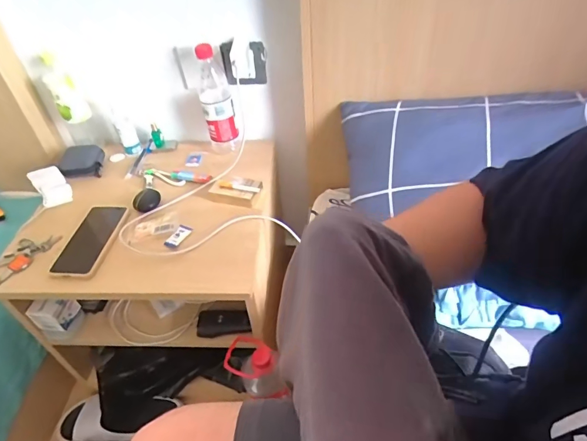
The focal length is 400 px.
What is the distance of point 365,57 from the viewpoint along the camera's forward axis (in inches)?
31.24

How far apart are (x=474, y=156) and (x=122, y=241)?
2.096 ft

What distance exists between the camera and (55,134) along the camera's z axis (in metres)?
0.93

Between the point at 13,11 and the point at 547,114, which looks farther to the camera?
the point at 13,11

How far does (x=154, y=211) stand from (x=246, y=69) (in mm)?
350

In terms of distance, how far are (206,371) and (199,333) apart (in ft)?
0.53

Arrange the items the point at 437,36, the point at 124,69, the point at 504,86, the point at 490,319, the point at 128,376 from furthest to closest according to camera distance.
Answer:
the point at 124,69
the point at 504,86
the point at 128,376
the point at 437,36
the point at 490,319

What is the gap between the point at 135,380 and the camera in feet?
2.85

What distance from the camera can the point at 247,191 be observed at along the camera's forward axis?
742 millimetres

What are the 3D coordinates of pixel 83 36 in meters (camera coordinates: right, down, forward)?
(-0.550, -0.479, 1.041)

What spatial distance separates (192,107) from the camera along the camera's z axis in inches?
35.25

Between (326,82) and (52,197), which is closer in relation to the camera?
(52,197)

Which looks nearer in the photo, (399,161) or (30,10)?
(399,161)

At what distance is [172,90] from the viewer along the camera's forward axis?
2.910 ft

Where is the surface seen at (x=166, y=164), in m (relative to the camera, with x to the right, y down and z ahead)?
(-0.271, -0.118, 0.849)

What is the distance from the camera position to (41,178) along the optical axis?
2.489 feet

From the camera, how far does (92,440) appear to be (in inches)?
33.67

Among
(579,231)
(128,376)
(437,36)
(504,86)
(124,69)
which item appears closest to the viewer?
(579,231)

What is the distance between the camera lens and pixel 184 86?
844 millimetres

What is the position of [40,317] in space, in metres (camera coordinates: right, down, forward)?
(-0.465, 0.177, 0.731)

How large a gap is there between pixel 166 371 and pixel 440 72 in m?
0.89

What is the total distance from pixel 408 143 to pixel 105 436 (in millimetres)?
874

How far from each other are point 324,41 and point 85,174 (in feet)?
1.82
